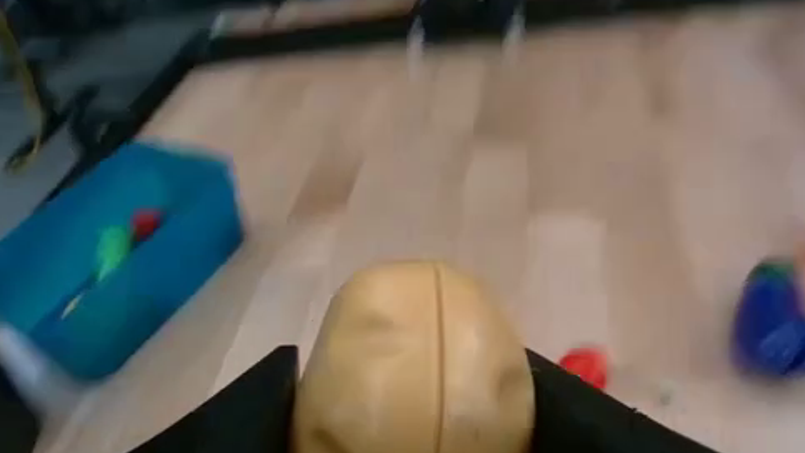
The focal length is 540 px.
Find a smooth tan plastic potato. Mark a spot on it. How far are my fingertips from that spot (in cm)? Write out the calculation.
Where the fingertips would meet: pixel (395, 374), depth ≈ 11.0 cm
Smooth tan plastic potato: pixel (412, 422), depth ≈ 7.3 cm
Ahead = object depth − fingertip depth = 7.3 − 11.0 = -3.7 cm
Right of the fingertips ≈ -0.1 cm
Down from the fingertips ≈ 0.0 cm
Straight-line distance = √(ahead² + right² + down²) = √((-3.7)² + (-0.1)² + 0.0²) = 3.7 cm
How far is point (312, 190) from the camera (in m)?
0.469
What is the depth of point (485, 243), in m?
0.377
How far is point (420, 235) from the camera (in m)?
0.397
